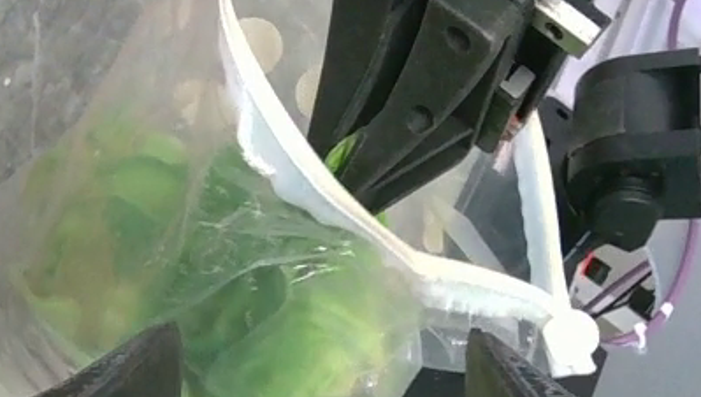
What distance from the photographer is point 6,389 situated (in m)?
0.345

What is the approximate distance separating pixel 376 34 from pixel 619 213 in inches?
8.57

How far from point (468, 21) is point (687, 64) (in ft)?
0.783

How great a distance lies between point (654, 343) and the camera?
50.8 cm

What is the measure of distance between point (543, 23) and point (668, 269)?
0.390 metres

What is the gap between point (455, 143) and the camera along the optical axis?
0.274 m

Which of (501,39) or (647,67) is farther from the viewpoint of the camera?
(647,67)

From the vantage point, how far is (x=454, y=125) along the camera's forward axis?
0.857ft

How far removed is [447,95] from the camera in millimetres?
216

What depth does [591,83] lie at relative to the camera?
0.412 meters

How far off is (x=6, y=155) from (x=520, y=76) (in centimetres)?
27.3

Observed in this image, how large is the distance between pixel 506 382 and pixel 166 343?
0.063 meters

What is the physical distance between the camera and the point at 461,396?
0.433 metres

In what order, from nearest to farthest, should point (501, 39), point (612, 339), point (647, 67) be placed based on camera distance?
point (501, 39), point (647, 67), point (612, 339)

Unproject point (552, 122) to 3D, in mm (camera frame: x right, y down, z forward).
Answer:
(141, -53, 533)

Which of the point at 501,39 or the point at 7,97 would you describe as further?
the point at 7,97

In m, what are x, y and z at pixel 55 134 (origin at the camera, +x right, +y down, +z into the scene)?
(-0.155, -0.033, 0.403)

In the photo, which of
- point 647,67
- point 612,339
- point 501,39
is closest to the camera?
point 501,39

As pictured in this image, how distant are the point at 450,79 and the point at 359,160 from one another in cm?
4.5

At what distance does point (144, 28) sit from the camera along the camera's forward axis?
44.7 centimetres

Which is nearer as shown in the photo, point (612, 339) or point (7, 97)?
point (7, 97)

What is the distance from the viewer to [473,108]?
24.7 centimetres

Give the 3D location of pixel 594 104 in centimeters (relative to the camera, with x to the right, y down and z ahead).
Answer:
(12.8, -4.9, 39.9)
